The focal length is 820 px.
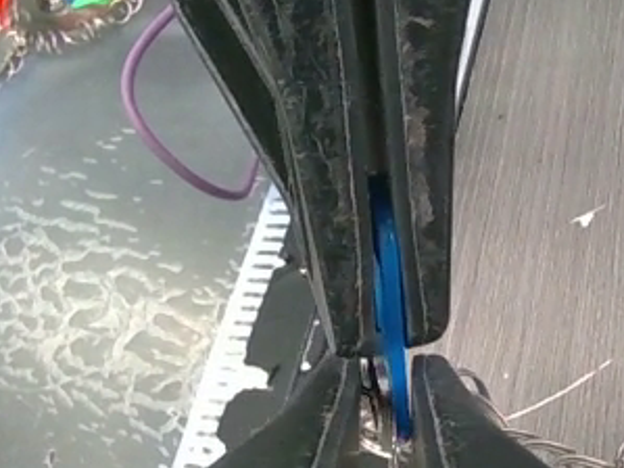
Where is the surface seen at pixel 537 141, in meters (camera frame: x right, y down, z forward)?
(0.153, -0.063, 0.545)

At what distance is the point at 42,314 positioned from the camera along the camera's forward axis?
25.07 inches

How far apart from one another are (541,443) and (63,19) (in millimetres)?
617

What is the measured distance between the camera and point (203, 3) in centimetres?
15.0

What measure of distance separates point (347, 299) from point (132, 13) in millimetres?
731

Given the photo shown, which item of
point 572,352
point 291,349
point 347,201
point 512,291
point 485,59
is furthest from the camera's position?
point 485,59

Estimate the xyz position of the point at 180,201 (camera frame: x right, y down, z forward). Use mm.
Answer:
(-99, -24, 643)

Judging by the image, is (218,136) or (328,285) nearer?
(328,285)

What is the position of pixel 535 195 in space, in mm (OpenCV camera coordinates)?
(145, -25, 523)

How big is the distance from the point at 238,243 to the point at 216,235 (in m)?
0.023

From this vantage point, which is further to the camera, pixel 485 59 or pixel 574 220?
pixel 485 59

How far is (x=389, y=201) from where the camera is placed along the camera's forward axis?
0.118 meters

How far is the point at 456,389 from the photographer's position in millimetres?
119

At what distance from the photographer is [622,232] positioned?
485mm

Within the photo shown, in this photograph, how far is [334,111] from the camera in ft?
0.358

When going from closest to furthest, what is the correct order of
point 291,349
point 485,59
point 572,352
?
point 572,352
point 291,349
point 485,59

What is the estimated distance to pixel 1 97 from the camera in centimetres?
81.3

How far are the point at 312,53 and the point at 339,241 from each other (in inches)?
1.04

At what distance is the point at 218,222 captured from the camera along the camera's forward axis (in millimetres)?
618

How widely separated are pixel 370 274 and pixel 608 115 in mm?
463

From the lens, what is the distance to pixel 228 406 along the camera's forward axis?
20.84 inches

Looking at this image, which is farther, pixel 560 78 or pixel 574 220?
pixel 560 78

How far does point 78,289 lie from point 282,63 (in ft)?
1.842
